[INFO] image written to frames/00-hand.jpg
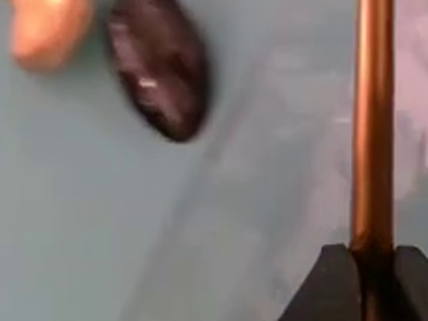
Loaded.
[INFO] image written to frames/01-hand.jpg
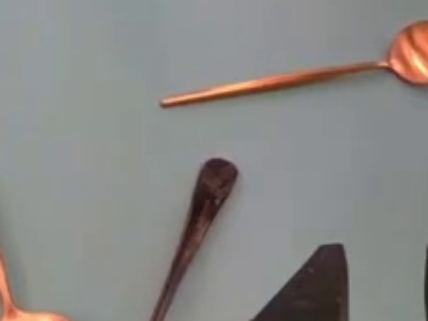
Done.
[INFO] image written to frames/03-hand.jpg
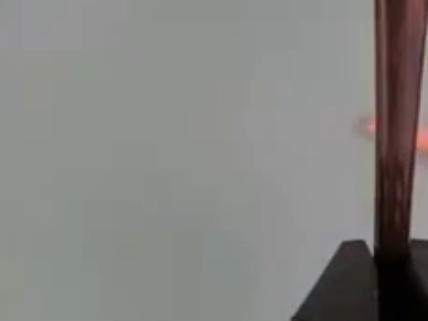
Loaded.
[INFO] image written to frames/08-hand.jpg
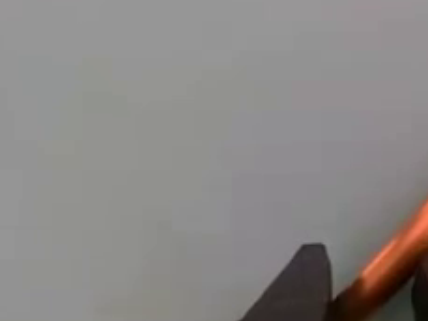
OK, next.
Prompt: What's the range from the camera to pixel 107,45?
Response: About 14 cm.

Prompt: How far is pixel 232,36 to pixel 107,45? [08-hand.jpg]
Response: About 3 cm.

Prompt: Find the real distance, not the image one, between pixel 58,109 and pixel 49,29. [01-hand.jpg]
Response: About 6 cm.

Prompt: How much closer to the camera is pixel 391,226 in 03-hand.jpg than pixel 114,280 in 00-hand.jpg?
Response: 18 cm.

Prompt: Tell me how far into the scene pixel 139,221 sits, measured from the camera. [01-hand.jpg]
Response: About 32 cm.

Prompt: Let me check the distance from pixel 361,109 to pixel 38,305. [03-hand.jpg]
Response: About 12 cm.

